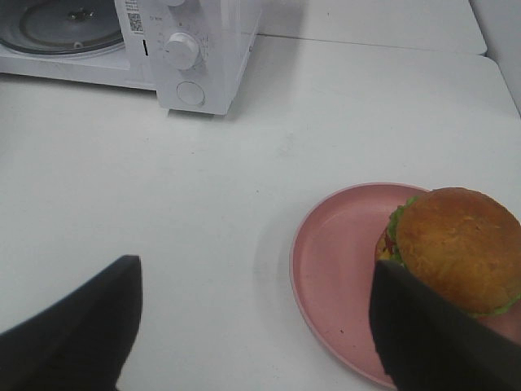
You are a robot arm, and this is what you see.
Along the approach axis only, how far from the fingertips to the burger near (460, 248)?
16.8 centimetres
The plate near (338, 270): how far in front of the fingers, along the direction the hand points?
23.4 centimetres
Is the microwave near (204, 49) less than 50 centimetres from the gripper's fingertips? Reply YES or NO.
YES
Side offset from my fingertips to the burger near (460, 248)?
right 15.5 centimetres
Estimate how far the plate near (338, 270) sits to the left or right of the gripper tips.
right 7.9 centimetres
